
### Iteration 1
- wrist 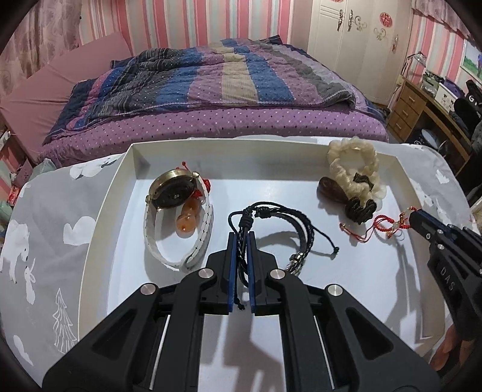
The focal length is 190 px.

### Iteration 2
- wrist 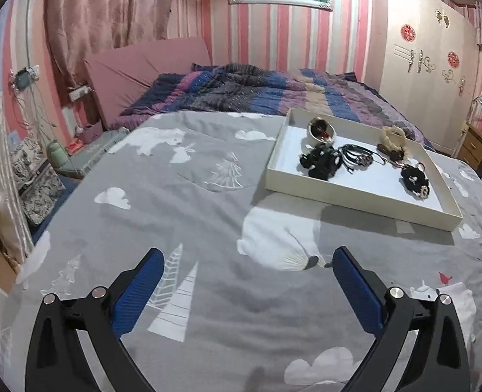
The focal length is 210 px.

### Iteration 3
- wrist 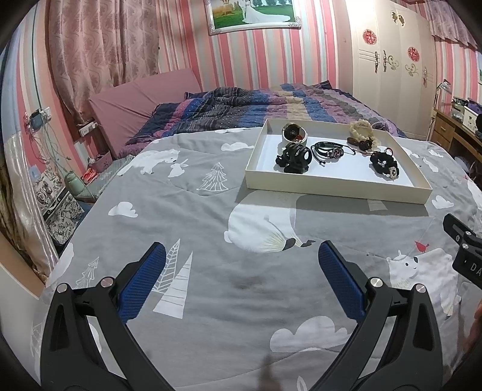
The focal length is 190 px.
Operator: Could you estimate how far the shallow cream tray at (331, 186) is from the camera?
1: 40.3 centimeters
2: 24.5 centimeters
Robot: 2: 24.5 centimeters
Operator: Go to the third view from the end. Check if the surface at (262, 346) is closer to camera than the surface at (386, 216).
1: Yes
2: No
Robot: 1: Yes
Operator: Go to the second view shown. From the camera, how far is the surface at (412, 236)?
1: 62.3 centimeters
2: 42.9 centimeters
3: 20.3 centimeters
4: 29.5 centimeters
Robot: 3: 20.3 centimeters
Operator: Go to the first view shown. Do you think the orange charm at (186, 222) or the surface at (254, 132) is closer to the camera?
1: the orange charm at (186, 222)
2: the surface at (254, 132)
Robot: 1: the orange charm at (186, 222)
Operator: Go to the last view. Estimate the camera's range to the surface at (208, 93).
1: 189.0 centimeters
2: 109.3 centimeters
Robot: 1: 189.0 centimeters
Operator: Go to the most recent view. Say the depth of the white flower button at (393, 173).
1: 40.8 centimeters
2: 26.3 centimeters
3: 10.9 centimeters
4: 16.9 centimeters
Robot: 2: 26.3 centimeters
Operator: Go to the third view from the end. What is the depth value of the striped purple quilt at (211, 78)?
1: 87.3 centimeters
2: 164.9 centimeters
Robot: 1: 87.3 centimeters
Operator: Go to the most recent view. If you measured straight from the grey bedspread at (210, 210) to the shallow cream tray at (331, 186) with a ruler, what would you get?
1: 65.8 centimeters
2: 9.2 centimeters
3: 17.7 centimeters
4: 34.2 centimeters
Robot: 3: 17.7 centimeters
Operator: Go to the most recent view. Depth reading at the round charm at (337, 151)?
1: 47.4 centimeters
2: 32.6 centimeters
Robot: 2: 32.6 centimeters
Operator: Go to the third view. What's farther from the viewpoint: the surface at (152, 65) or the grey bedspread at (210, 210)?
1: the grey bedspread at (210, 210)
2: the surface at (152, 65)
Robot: 2: the surface at (152, 65)
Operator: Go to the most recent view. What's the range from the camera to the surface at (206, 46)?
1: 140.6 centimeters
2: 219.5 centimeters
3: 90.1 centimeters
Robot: 2: 219.5 centimeters
